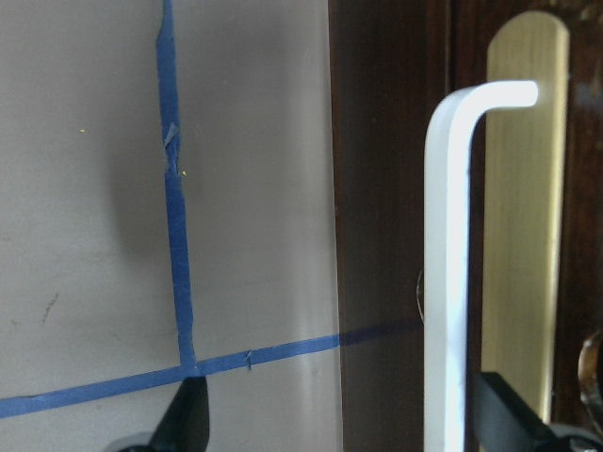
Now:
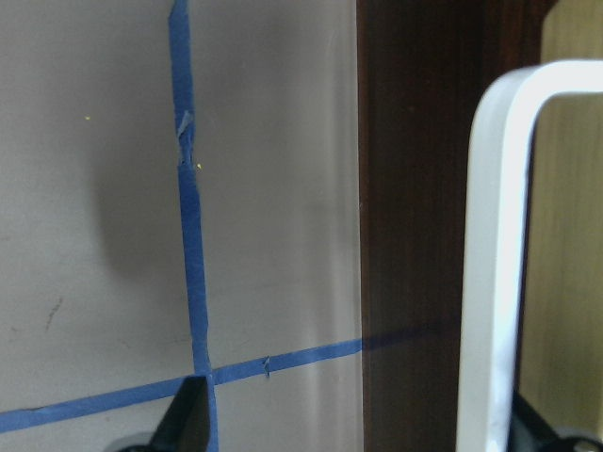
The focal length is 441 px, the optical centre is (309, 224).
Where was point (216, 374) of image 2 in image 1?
[200, 366]
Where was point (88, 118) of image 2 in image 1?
[82, 130]
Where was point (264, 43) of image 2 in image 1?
[243, 62]
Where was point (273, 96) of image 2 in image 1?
[252, 109]
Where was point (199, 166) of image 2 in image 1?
[184, 173]
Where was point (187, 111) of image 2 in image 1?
[172, 123]
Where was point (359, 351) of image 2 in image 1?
[337, 346]
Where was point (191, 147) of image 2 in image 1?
[177, 156]
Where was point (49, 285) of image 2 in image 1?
[46, 282]
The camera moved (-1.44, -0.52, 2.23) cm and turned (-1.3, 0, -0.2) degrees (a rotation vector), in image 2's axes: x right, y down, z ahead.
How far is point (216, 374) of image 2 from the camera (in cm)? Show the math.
In image 1: (200, 366)
Lens distortion: small
Without the rotation = (200, 366) rotated by (1.3, 0, 0.2) degrees = (200, 355)
Disparity in y = 355 − 374 = -19 px
Pixels from centre = 355 − 224 = 131 px
Depth = (focal length × move down − pixels from centre × move ahead) / disparity = (441 × (-0.52) − 131 × 2.23) / (-19) = (-229.32 − 292.13) / (-19) = -521.45 / (-19) = 27.4 cm
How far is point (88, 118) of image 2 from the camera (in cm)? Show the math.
In image 1: (82, 130)
Lens distortion: small
Without the rotation = (82, 130) rotated by (1.3, 0, 0.2) degrees = (81, 119)
Disparity in x = 81 − 88 = -7 px, too small to triangulate
Depth ≈ 21.1 cm
